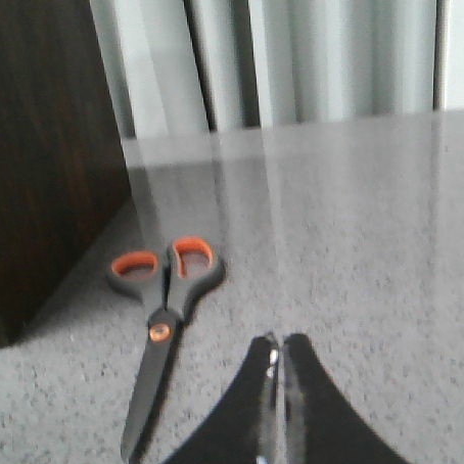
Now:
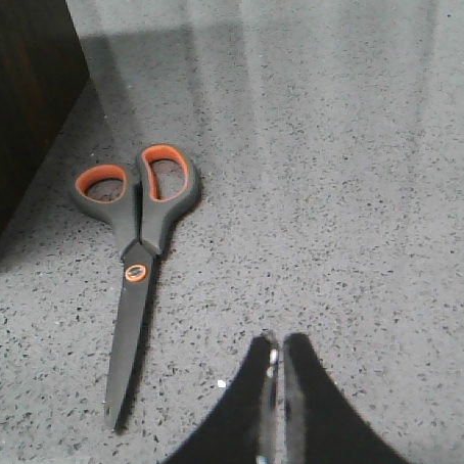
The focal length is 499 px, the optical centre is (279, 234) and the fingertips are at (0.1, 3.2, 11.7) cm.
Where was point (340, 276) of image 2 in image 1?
[351, 338]
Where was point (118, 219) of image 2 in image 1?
[147, 292]
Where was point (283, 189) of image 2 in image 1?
[298, 272]
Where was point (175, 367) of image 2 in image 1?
[191, 413]
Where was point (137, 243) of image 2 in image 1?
[163, 310]
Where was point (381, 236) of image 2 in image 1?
[390, 307]
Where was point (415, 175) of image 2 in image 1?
[420, 260]
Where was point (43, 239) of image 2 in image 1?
[77, 311]
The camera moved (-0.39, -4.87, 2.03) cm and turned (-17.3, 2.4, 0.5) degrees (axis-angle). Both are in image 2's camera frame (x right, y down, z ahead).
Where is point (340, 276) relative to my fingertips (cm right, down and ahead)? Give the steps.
In image 1: (351, 338)
Lens distortion: small
Corrected for the turn = (351, 338) rotated by (17.3, -2.4, -0.5) degrees = (329, 185)
Disparity in y = 185 - 276 = -91 px
Pixels from centre = 185 - 234 = -49 px
Depth = (focal length * move down - pixels from centre * move ahead) / disparity = (499 * (-4.87) - (-49) * 2.03) / (-91) = (-2430.13 - (-99.47)) / (-91) = -2330.66 / (-91) = 25.6 cm
Right of the camera = (x - centre x) * depth / focal length = (340 - 279) * 25.6 / 499 = 3.1 cm
Down from the camera = (y - centre y) * depth / focal length = (276 - 234) * 25.6 / 499 = 2.2 cm
From the fingertips = (right, down, depth) - fingertips = (3.1, 2.2, 25.6) - (0.1, 3.2, 11.7) = (3.0, -1.0, 13.9) cm
If I closed now, would that point be between the fingertips? no
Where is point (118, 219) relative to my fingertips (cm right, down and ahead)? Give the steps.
In image 1: (147, 292)
Lens distortion: small
Corrected for the turn = (147, 292) rotated by (17.3, -2.4, -0.5) degrees = (123, 141)
Disparity in y = 141 - 219 = -78 px
Pixels from centre = 141 - 234 = -93 px
Depth = (focal length * move down - pixels from centre * move ahead) / disparity = (499 * (-4.87) - (-93) * 2.03) / (-78) = (-2430.13 - (-188.79)) / (-78) = -2241.34 / (-78) = 28.7 cm
Right of the camera = (x - centre x) * depth / focal length = (118 - 279) * 28.7 / 499 = -9.3 cm
Down from the camera = (y - centre y) * depth / focal length = (219 - 234) * 28.7 / 499 = -0.9 cm
From the fingertips = (right, down, depth) - fingertips = (-9.3, -0.9, 28.7) - (0.1, 3.2, 11.7) = (-9.4, -4.1, 17.0) cm
If I closed now, would that point be between the fingertips? no
